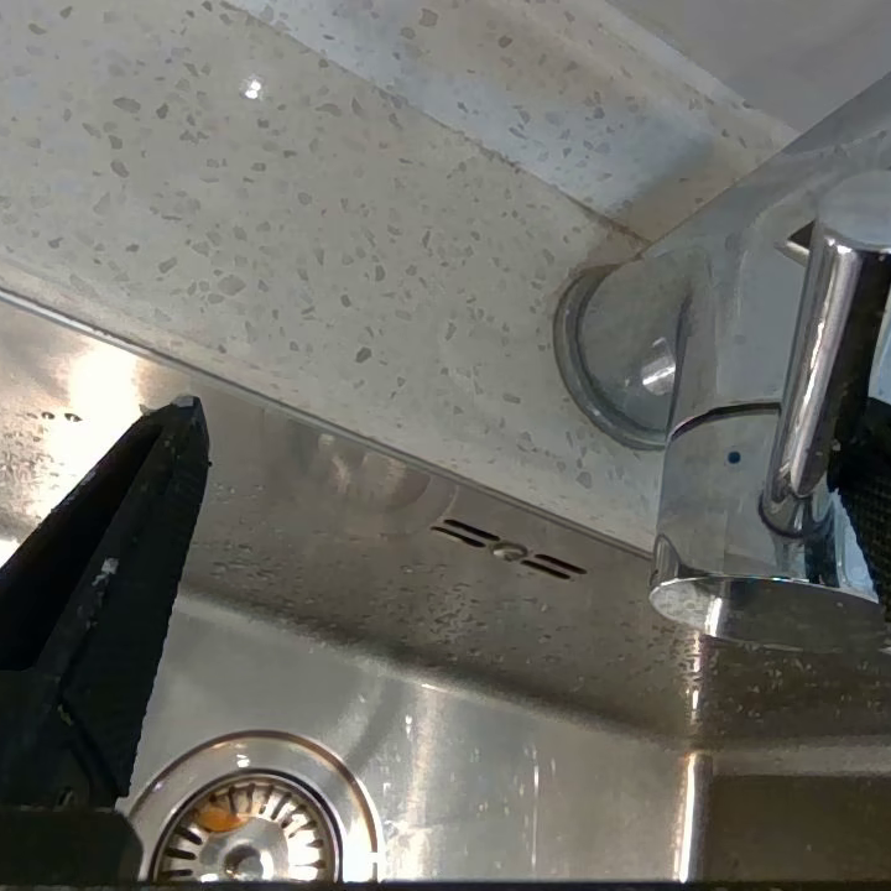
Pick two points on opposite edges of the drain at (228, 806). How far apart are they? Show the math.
True size ≈ 10.8 cm
Edges: (131, 806), (369, 806)
Size in the image = 369 − 131 = 238 px
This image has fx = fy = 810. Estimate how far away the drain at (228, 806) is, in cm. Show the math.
Depth = focal length × true size ÷ size in the image = 810 × 10.8 ÷ 238 = 36.8 cm
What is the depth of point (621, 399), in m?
0.209
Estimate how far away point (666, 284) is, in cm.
18.6
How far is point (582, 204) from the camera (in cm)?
23.6
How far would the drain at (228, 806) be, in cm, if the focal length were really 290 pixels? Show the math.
Depth = focal length × true size ÷ size in the image = 290 × 10.8 ÷ 238 = 13.2 cm
